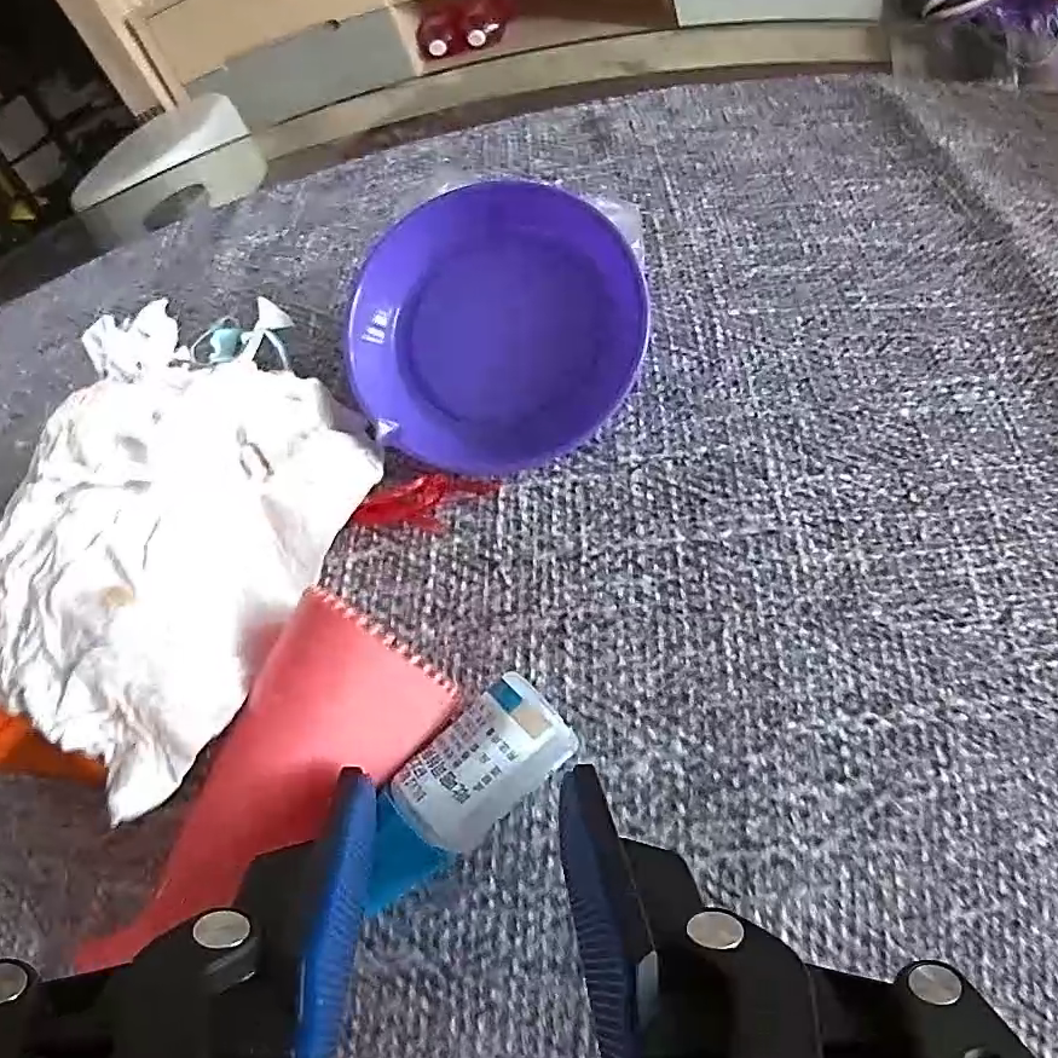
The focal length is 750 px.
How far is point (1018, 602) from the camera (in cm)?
12.3
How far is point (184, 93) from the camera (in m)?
1.158
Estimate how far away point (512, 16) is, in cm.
115.3
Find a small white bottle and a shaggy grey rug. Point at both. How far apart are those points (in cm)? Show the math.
Small white bottle: pixel (506, 745), depth ~ 12.6 cm
Shaggy grey rug: pixel (982, 587), depth ~ 12.7 cm
Offset in the image plane ~ 10.4 cm
Depth offset = 12.7 - 12.6 = 0.1 cm
Total distance = sqrt(offset in the image plane**2 + depth offset**2) = sqrt(10.4**2 + 0.1**2) = 10.4 cm
